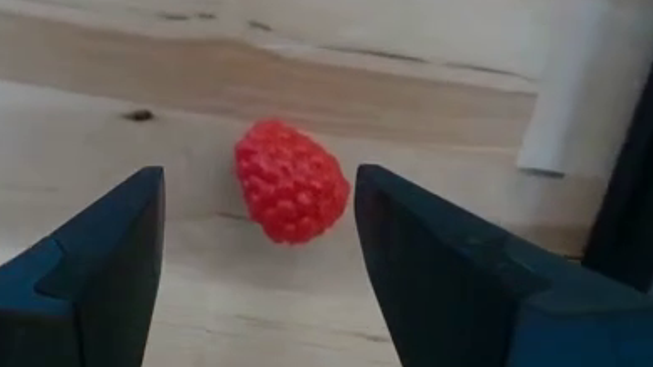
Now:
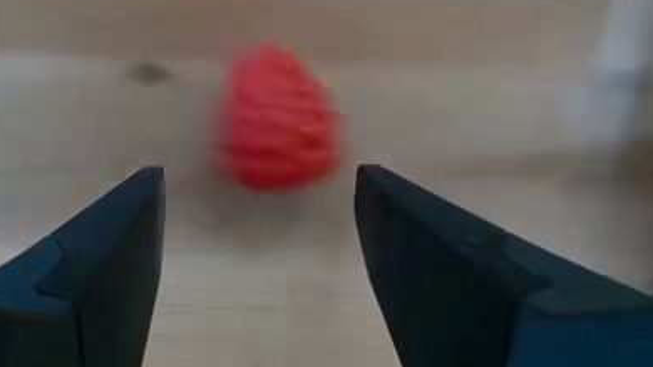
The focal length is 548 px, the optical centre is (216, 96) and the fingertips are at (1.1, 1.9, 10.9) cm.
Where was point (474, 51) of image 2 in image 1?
[415, 133]
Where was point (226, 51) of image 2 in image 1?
[210, 107]
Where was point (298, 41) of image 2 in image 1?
[272, 106]
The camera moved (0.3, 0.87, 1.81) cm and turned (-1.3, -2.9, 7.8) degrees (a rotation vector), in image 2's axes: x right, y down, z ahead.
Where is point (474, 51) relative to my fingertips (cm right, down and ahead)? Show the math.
Same point in image 1: (415, 133)
Lens distortion: small
With the camera's turn undone = (415, 133) rotated by (1.3, 2.9, -7.8) degrees = (449, 91)
Parallax in y = 91 - 51 = 40 px
Pixels from centre = 91 - 96 = -5 px
Depth = (focal length × move down - pixels from centre × move ahead) / parallax = (548 × 0.87 - (-5) × 1.81) / 40 = (476.76 - (-9.05)) / 40 = 485.81 / 40 = 12.1 cm
Right of the camera = (x - centre x) × depth / focal length = (474 - 216) × 12.1 / 548 = 5.7 cm
Down from the camera = (y - centre y) × depth / focal length = (51 - 96) × 12.1 / 548 = -1.0 cm
From the fingertips = (right, down, depth) - fingertips = (5.7, -1.0, 12.1) - (1.1, 1.9, 10.9) = (4.6, -2.9, 1.2) cm
Between the fingers? no
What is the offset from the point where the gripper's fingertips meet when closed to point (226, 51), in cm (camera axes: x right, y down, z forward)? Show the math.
Same point in image 1: (210, 107)
Lens distortion: small
With the camera's turn undone = (210, 107) rotated by (1.3, 2.9, -7.8) degrees = (238, 93)
Parallax in y = 93 - 51 = 42 px
Pixels from centre = 93 - 96 = -3 px
Depth = (focal length × move down - pixels from centre × move ahead) / parallax = (548 × 0.87 - (-3) × 1.81) / 42 = (476.76 - (-5.43)) / 42 = 482.19 / 42 = 11.5 cm
Right of the camera = (x - centre x) × depth / focal length = (226 - 216) × 11.5 / 548 = 0.2 cm
Down from the camera = (y - centre y) × depth / focal length = (51 - 96) × 11.5 / 548 = -0.9 cm
From the fingertips = (right, down, depth) - fingertips = (0.2, -0.9, 11.5) - (1.1, 1.9, 10.9) = (-0.9, -2.8, 0.6) cm
Between the fingers? no
